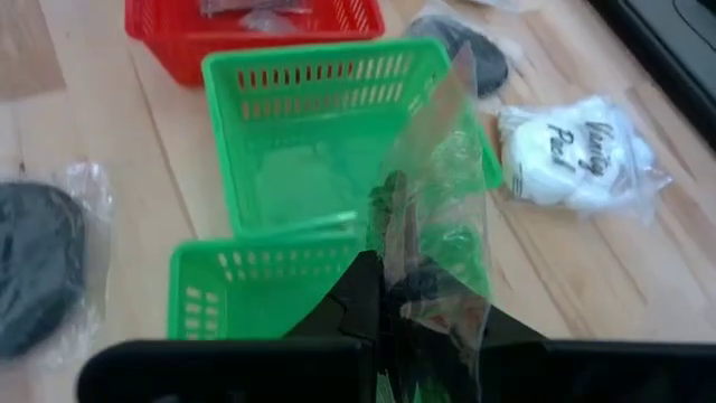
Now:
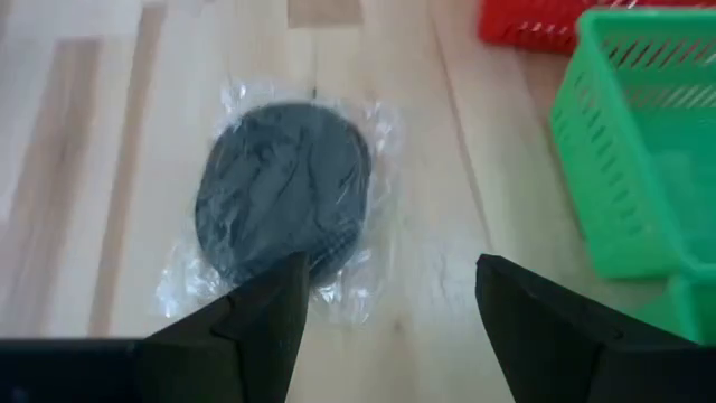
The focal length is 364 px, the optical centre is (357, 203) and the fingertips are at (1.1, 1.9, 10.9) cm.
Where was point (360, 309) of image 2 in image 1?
[84, 345]
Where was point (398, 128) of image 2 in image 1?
[103, 185]
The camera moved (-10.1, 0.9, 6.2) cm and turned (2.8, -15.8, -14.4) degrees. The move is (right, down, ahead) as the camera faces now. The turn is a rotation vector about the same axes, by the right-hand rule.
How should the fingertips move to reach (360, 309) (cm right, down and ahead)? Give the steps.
Same point in image 1: (84, 345)
Lens distortion: small
With the camera's turn undone = (84, 345) rotated by (-2.8, 15.8, 14.4) degrees = (190, 291)
Shift in x = 190 − 360 = -170 px
Pixels from centre = 190 − 357 = -167 px
Depth = (focal length × move right − pixels from centre × move ahead) ÷ shift = (364 × (-10.1) − (-167) × 6.2) ÷ (-170) = (-3676.4 − (-1035.4)) ÷ (-170) = -2641 ÷ (-170) = 15.5 cm
Right of the camera = (x − centre x) × depth ÷ focal length = (360 − 357) × 15.5 ÷ 364 = 0.1 cm
Down from the camera = (y − centre y) × depth ÷ focal length = (309 − 203) × 15.5 ÷ 364 = 4.5 cm
From the fingertips = (right, down, depth) − fingertips = (0.1, 4.5, 15.5) − (1.1, 1.9, 10.9) = (-1.0, 2.6, 4.6) cm
Between the fingers? no
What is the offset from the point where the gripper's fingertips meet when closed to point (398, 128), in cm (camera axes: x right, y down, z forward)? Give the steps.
Same point in image 1: (103, 185)
Lens distortion: small
With the camera's turn undone = (103, 185) rotated by (-2.8, 15.8, 14.4) degrees = (239, 161)
Shift in x = 239 − 398 = -159 px
Pixels from centre = 239 − 357 = -118 px
Depth = (focal length × move right − pixels from centre × move ahead) ÷ shift = (364 × (-10.1) − (-118) × 6.2) ÷ (-159) = (-3676.4 − (-731.6)) ÷ (-159) = -2944.8 ÷ (-159) = 18.5 cm
Right of the camera = (x − centre x) × depth ÷ focal length = (398 − 357) × 18.5 ÷ 364 = 2.1 cm
Down from the camera = (y − centre y) × depth ÷ focal length = (128 − 203) × 18.5 ÷ 364 = -3.8 cm
From the fingertips = (right, down, depth) − fingertips = (2.1, -3.8, 18.5) − (1.1, 1.9, 10.9) = (1.0, -5.7, 7.6) cm
Between the fingers? no
